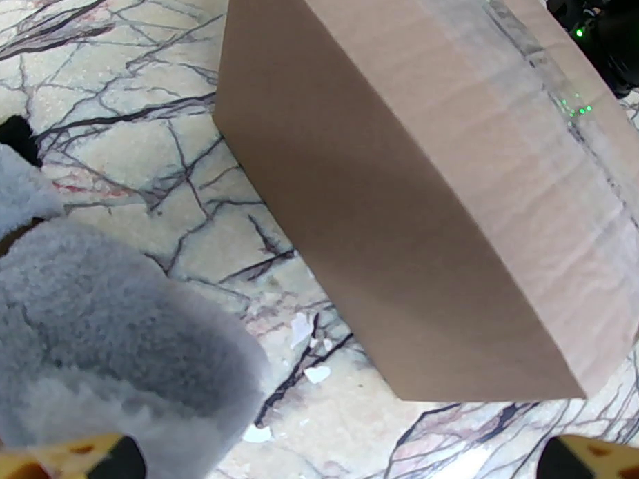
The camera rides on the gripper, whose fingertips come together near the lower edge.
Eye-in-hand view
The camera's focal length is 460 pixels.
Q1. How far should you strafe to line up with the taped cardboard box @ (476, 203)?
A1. Relative to the jaws, the side-to-side position of the taped cardboard box @ (476, 203) is 2.0 inches to the right.

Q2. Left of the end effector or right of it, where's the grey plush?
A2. Relative to my fingers, the grey plush is on my left.

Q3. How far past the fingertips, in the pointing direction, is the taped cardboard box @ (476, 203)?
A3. Looking down the gripper's axis, the fingertips are behind the taped cardboard box @ (476, 203) by 2.8 inches.

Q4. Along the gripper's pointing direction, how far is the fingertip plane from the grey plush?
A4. Only counting the approach direction, the grey plush is forward of the fingertip plane by 1.6 inches.

